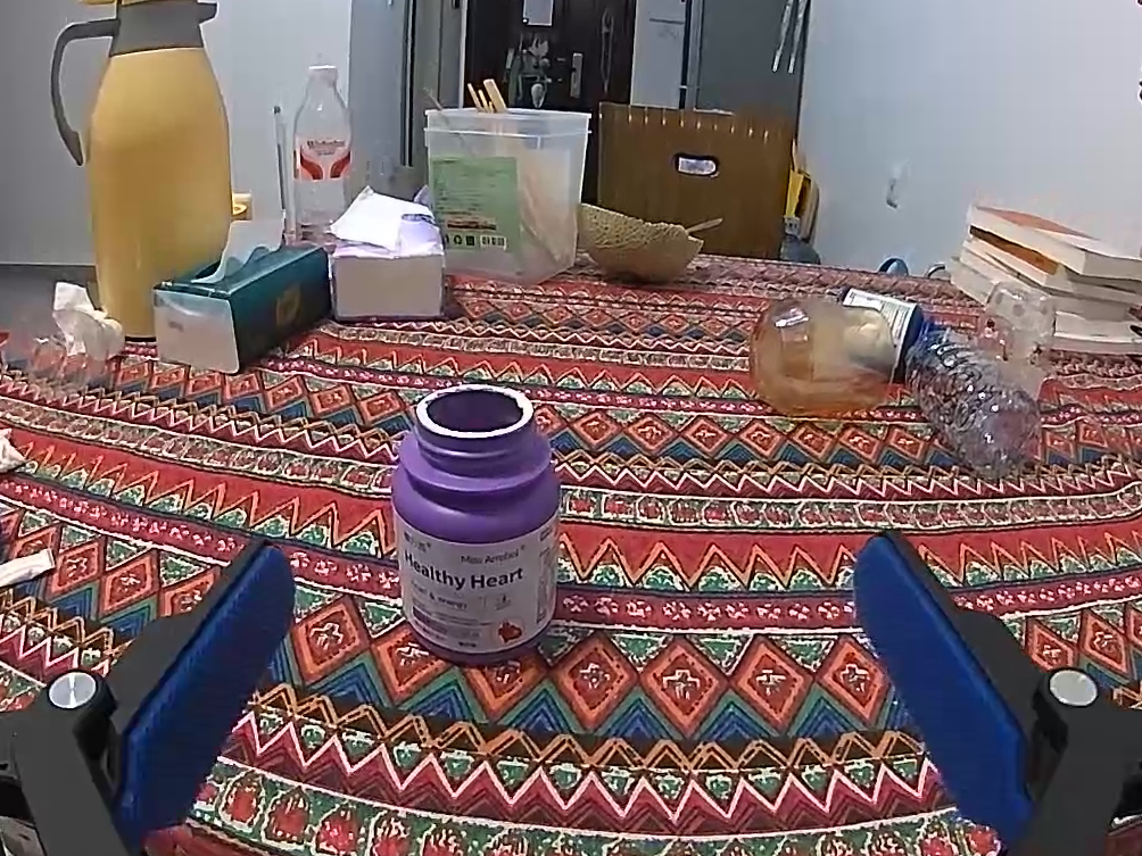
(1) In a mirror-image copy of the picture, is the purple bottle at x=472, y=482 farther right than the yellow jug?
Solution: no
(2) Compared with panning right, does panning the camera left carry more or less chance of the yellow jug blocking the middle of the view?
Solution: more
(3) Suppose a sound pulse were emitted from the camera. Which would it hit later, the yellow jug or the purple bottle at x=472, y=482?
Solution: the yellow jug
